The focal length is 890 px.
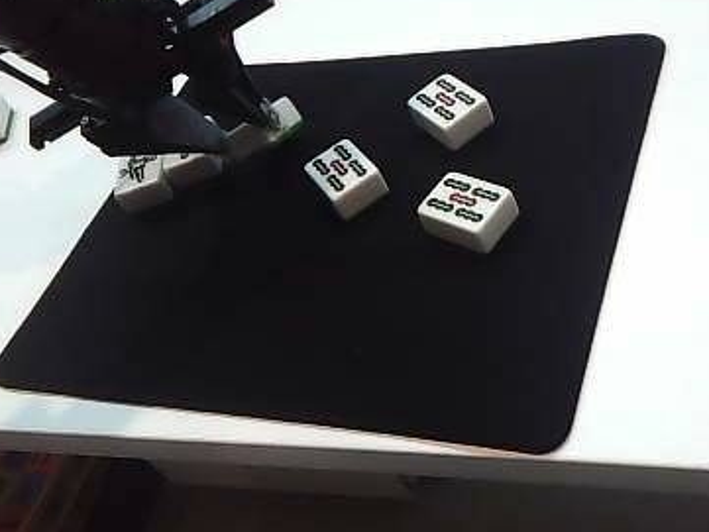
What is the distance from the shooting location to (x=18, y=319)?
1.957 feet

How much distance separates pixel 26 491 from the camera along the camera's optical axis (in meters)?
1.281

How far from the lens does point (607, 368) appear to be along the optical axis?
398mm

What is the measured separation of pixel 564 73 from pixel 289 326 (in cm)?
22.8

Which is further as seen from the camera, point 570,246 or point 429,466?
point 570,246

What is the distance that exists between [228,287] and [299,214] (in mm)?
62

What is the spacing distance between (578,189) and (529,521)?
2.669 feet

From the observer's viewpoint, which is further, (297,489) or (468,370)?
(297,489)

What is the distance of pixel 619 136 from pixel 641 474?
20.2 cm

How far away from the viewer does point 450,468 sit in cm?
41.6

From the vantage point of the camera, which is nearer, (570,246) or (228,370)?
(570,246)

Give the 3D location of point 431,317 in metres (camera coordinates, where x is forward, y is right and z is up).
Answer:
(0.457, 0.039, -0.026)

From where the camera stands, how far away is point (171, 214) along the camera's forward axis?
603 millimetres

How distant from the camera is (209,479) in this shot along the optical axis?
1423mm

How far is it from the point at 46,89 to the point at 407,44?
24.3cm

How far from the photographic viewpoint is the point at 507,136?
1.717 feet

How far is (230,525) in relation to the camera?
1.370 metres

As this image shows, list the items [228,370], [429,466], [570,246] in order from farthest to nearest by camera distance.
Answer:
[228,370], [570,246], [429,466]

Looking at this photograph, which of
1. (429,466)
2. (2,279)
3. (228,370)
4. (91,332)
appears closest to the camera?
(429,466)

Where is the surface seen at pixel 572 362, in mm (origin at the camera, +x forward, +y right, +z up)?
(405, 101, -45)

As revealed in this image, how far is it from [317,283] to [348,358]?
0.061 m

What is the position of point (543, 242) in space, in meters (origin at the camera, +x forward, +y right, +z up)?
(0.459, 0.098, 0.012)

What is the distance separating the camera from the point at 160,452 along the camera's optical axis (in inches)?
19.56
